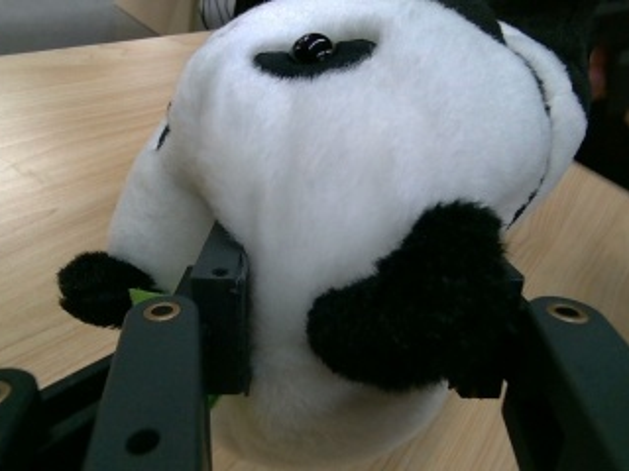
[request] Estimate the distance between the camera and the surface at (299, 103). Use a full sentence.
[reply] The distance from the camera to the surface at (299, 103) is 98 millimetres.
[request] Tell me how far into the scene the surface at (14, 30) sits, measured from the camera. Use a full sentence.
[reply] In this image, the depth of the surface at (14, 30) is roughly 1511 millimetres.
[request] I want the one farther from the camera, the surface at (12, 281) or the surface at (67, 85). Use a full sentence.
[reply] Ranking the surface at (12, 281) and the surface at (67, 85) by depth, the farther comes out as the surface at (67, 85).
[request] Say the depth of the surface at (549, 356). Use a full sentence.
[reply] From the lens, the surface at (549, 356) is about 64 millimetres away.
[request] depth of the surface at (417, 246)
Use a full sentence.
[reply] The range from the camera to the surface at (417, 246) is 78 millimetres.
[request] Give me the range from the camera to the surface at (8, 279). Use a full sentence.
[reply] The range from the camera to the surface at (8, 279) is 204 millimetres.
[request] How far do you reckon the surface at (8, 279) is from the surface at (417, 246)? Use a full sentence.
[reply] The segment joining the surface at (8, 279) and the surface at (417, 246) has a length of 213 millimetres.
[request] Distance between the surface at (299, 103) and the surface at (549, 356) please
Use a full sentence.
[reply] The distance of the surface at (299, 103) from the surface at (549, 356) is about 70 millimetres.
